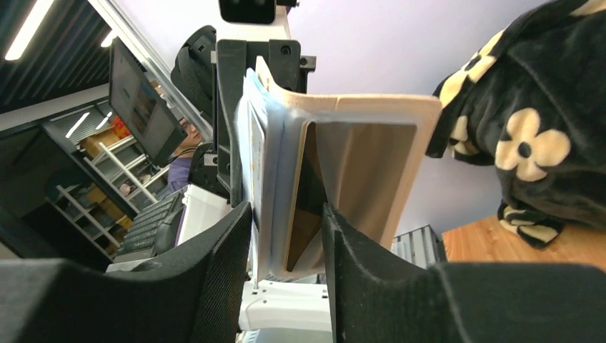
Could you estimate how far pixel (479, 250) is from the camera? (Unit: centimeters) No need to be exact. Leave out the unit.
56
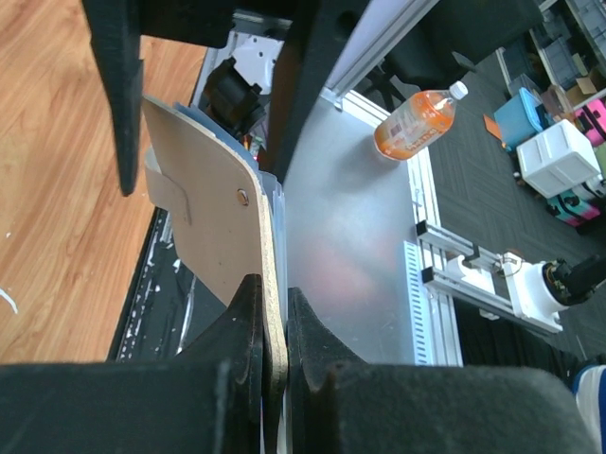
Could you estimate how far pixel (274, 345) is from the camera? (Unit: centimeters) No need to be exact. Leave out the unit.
9
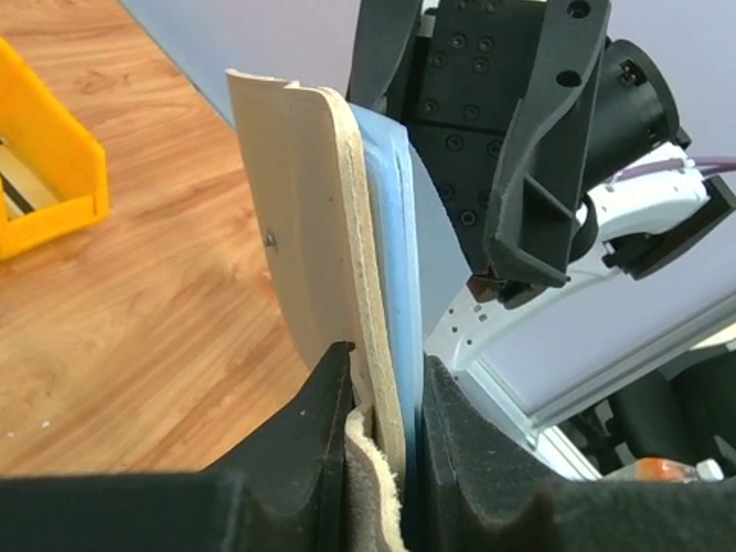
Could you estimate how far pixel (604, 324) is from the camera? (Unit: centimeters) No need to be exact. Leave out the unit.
90
